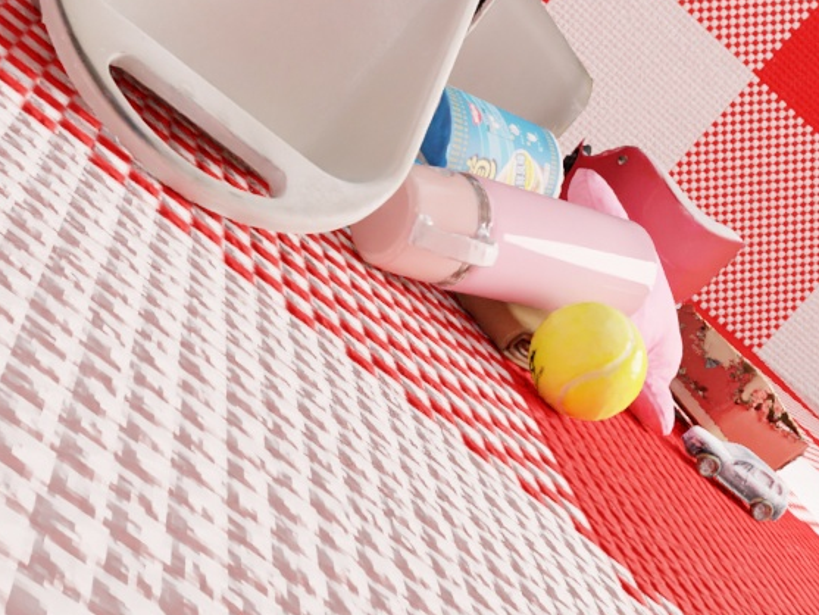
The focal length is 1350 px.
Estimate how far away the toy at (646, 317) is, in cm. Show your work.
Edges: (586, 169), (670, 435)
Real size ≈ 20.1 cm
Size in the image = √((670 − 586)² + (435 − 169)²) = 279 px
Depth = focal length × real size ÷ size in the image = 1350 × 20.1 ÷ 279 = 97.3 cm
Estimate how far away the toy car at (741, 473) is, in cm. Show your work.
Edges: (686, 429), (785, 510)
Real size ≈ 9.2 cm
Size in the image = √((785 − 686)² + (510 − 429)²) = 128 px
Depth = focal length × real size ÷ size in the image = 1350 × 9.2 ÷ 128 = 97.0 cm
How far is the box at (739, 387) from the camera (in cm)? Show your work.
Edges: (679, 325), (807, 446)
Real size ≈ 14.5 cm
Size in the image = √((807 − 679)² + (446 − 325)²) = 176 px
Depth = focal length × real size ÷ size in the image = 1350 × 14.5 ÷ 176 = 111.2 cm
